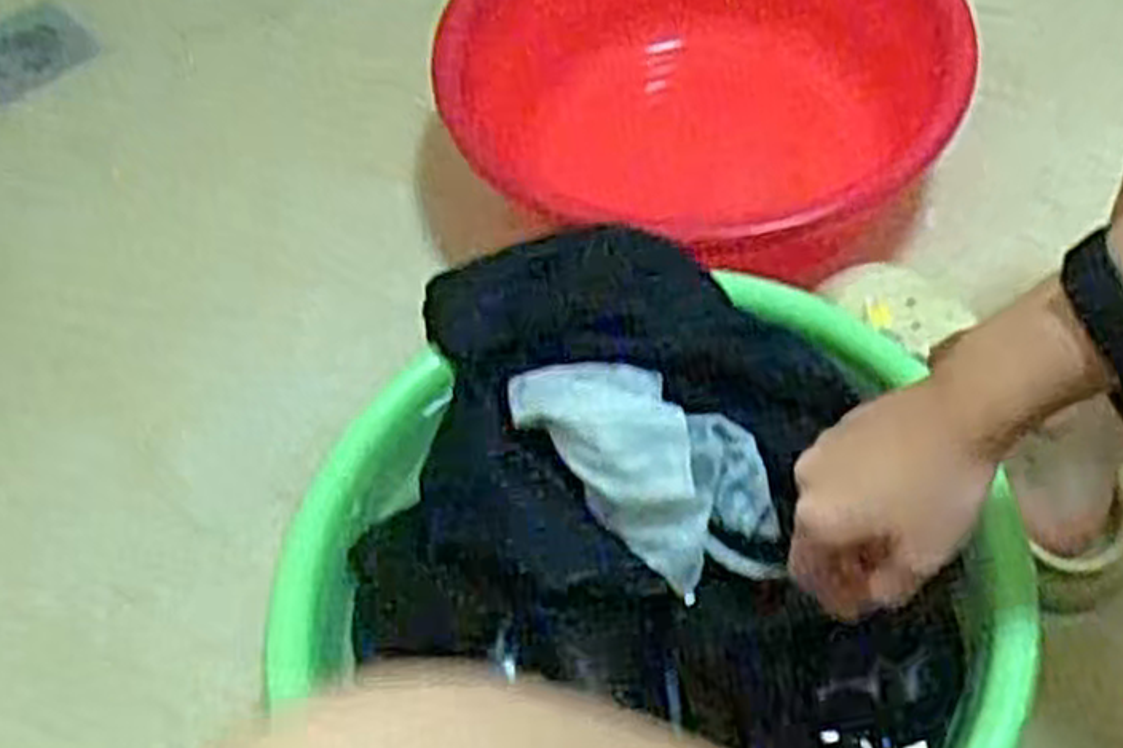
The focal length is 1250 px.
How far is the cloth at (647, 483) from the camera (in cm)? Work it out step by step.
Endpoints: (547, 366), (778, 579)
Real size ≈ 16.1 cm
Apparent size = √((778 - 547)² + (579 - 366)²) = 314 px
Distance from the camera = focal length · real size / apparent size = 1250 · 16.1 / 314 = 64.1 cm
